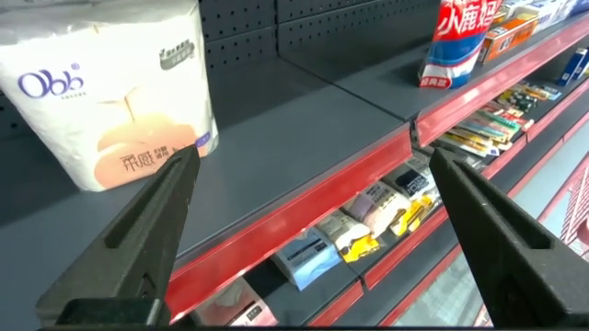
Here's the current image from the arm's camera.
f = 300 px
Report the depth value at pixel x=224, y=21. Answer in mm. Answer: Around 491 millimeters
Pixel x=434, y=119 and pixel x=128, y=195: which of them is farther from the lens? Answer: Pixel x=434, y=119
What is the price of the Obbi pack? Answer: I can't tell its price from this photo.
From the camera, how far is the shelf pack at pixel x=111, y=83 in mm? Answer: Around 259 millimeters
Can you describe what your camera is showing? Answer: My dark gripper fingers are in front of dark store shelves with red front edges, holding a white Obbi pack on the left, a red and blue package further along, and assorted packaged goods on the shelves below.
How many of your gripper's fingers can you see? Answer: Two fingers
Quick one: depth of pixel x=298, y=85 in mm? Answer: Around 492 millimeters
